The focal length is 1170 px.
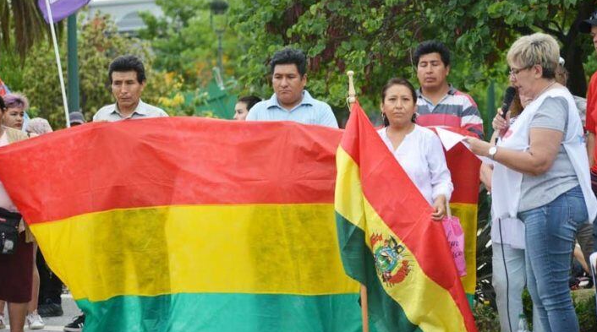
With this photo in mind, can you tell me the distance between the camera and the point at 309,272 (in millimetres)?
7559

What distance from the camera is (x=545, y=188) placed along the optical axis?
672 cm

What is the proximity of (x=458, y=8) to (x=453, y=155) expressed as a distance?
13.1 ft

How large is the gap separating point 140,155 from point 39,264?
4.59 metres

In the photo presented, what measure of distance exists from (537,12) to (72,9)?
4.31m

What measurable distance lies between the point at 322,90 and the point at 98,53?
854 inches

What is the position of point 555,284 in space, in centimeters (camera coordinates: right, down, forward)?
(148, 68, 670)

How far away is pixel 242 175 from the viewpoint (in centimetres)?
766

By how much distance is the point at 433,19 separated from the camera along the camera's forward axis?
11483 mm

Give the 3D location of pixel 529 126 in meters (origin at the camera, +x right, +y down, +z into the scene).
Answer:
(1.34, -0.23, 6.73)

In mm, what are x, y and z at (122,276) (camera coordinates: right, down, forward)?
(-1158, 728, 7667)

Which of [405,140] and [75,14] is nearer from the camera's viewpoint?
[405,140]

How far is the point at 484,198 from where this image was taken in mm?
9985

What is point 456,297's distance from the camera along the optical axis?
22.4 ft

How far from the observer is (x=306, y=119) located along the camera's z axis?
26.9 feet

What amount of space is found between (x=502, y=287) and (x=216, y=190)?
1964 millimetres

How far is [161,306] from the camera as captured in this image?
301 inches

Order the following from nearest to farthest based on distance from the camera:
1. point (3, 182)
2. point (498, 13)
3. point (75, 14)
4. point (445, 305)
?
point (445, 305) < point (3, 182) < point (498, 13) < point (75, 14)

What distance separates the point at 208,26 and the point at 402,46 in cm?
3573

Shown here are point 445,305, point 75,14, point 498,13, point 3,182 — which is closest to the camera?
point 445,305

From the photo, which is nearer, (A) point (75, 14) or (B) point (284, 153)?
(B) point (284, 153)

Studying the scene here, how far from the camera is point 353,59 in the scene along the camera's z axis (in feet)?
40.6

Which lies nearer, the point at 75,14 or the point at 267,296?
the point at 267,296
